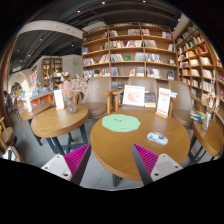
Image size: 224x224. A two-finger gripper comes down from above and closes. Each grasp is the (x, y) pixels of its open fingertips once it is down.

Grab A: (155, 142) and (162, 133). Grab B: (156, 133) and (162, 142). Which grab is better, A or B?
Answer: A

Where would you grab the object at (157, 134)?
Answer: [[154, 141], [161, 133]]

